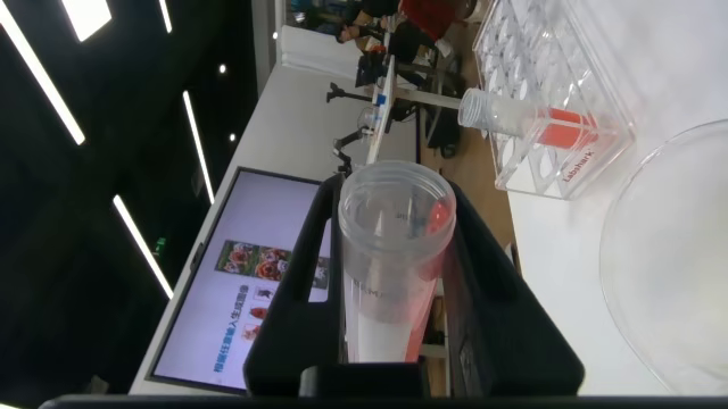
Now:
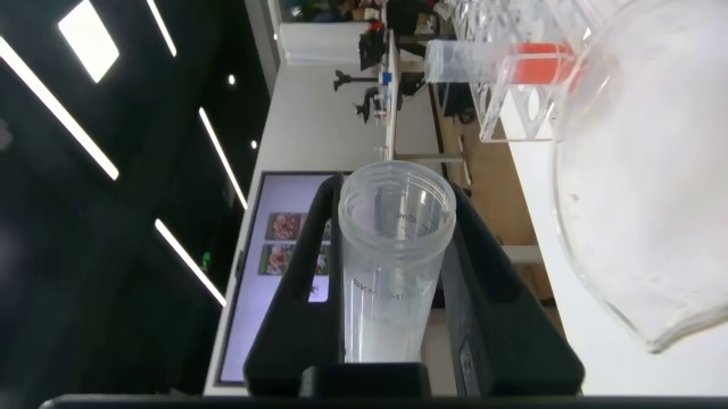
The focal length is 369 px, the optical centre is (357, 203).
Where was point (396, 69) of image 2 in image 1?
[391, 94]
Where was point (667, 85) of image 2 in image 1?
[679, 175]
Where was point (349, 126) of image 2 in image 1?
[333, 139]
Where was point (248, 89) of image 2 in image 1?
[238, 82]
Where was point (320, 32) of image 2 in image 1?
[321, 42]
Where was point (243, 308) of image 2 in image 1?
[193, 303]
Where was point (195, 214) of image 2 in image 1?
[158, 196]
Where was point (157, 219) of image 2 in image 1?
[117, 196]
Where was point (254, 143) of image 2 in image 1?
[233, 137]
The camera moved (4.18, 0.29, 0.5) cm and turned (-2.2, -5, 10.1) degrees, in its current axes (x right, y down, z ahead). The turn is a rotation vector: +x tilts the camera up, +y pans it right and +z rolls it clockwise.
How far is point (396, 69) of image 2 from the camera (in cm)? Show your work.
In image 1: (391, 94)
Lens distortion: small
Without the rotation = (391, 94) rotated by (2.2, 5, -10.1) degrees = (403, 70)
Shift in x = 403 - 396 = 7 px, too small to triangulate
Depth by eye ~ 229.3 cm
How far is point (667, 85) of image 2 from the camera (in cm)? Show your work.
In image 1: (679, 175)
Lens distortion: small
Without the rotation = (679, 175) rotated by (2.2, 5, -10.1) degrees = (730, 93)
Shift in x = 730 - 667 = 63 px
Pixels from centre = 730 - 357 = 373 px
Depth = (focal length * move right - pixels from centre * move ahead) / shift = (369 * 4.18 - 373 * 0.5) / 63 = (1542.42 - 186.5) / 63 = 1355.92 / 63 = 21.5 cm
